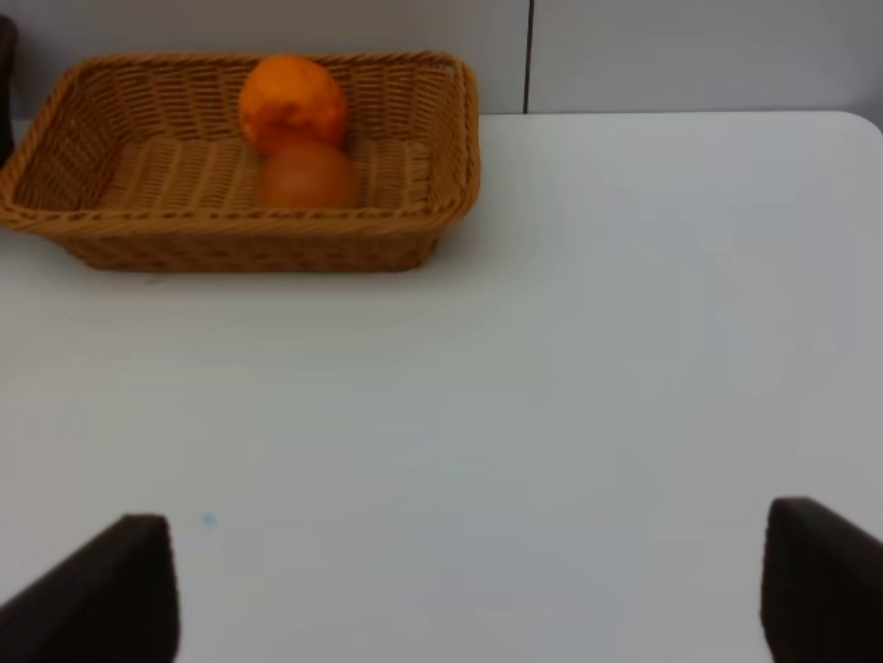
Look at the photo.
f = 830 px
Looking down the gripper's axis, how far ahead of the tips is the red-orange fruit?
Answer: 433 mm ahead.
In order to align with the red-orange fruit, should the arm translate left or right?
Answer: Looks like left.
